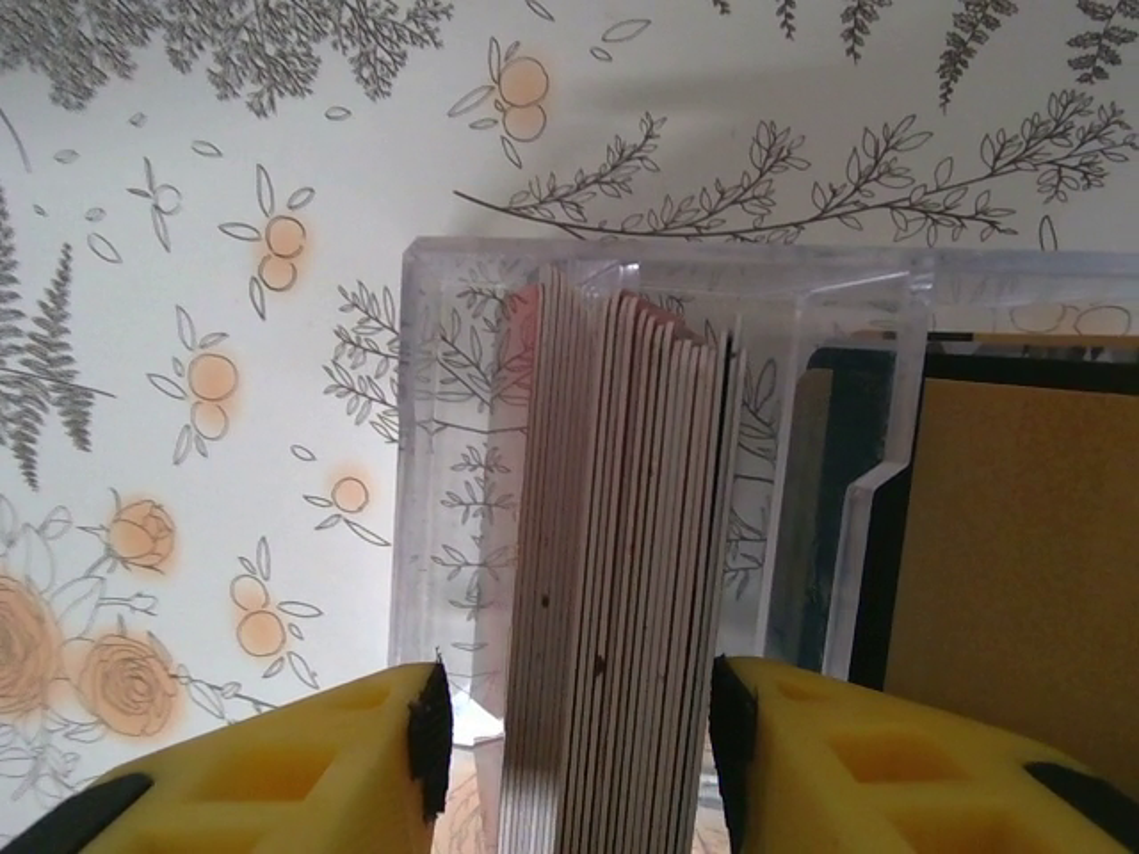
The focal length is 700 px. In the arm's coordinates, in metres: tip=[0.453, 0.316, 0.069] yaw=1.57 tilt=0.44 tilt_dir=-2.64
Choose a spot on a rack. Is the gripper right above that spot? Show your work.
Rack: at (447, 447)
Spot straight below the gripper: (583, 691)
Gap right in the picture ≈ -0.040 m
Gap up in the picture ≈ 0.029 m
Picture right, in the arm's axes = (cos(yaw), sin(yaw)) = (cos(1.57), sin(1.57)) = (0.001, 1.000)
Picture up, in the arm's axes = (-sin(yaw), cos(yaw)) = (-1.000, 0.001)
Move = gap right × picture right + gap up × picture up = -0.040 × (0.001, 1.000) + 0.029 × (-1.000, 0.001) = (-0.029, -0.040) m
Goal = tip + move = (0.453, 0.316) + (-0.029, -0.040) = (0.424, 0.276) m
Length of the move = √((-0.029)² + (-0.040)²) = 0.049 m
Lined up (within 0.02 m)? 0.049 ≥ 0.02, so no
